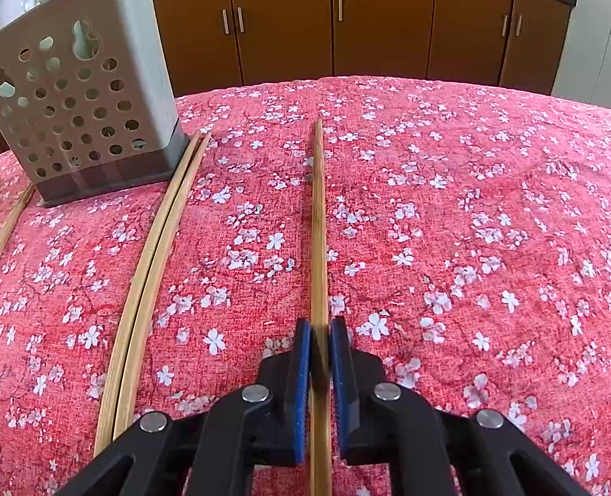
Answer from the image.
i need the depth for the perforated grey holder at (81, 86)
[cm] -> About 14.1 centimetres
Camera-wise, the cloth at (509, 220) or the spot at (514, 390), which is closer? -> The spot at (514, 390)
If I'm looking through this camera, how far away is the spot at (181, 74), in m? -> About 1.159 metres
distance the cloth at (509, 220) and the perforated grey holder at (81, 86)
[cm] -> About 25.7 centimetres
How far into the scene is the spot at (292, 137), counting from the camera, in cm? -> About 22.4 centimetres
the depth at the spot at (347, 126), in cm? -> About 23.0 centimetres
